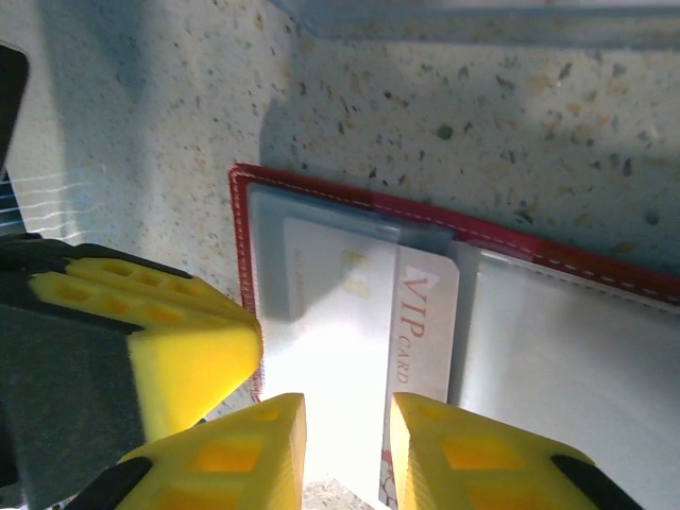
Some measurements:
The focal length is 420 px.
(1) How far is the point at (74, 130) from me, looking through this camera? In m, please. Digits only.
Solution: 0.263
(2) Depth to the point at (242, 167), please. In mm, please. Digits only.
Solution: 145
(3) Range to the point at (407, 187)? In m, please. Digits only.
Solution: 0.101
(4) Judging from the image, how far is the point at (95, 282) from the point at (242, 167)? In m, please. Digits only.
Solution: 0.059
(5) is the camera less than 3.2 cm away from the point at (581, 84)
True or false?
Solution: false
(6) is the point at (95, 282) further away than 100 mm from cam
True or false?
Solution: true
